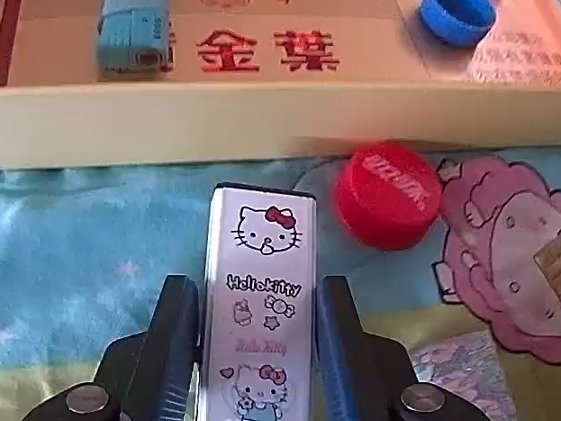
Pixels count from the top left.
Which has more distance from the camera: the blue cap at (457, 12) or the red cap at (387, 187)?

blue cap

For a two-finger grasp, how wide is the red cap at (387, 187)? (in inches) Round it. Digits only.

1

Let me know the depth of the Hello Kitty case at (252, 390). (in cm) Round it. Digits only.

11

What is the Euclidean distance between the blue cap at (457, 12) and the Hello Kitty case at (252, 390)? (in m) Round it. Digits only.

0.17

